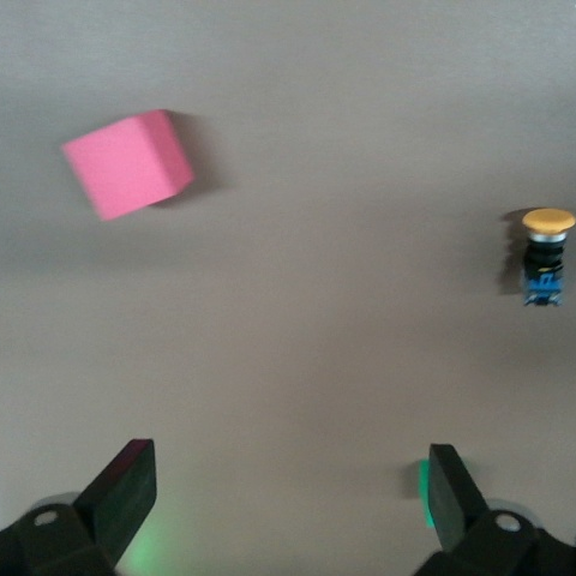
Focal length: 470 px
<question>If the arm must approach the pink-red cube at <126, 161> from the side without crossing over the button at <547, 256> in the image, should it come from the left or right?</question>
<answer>left</answer>
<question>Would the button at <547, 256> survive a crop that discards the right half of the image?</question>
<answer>no</answer>
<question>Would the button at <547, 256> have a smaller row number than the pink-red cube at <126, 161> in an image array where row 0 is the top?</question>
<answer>no</answer>
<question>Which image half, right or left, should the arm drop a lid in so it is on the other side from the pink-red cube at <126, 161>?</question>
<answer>right</answer>
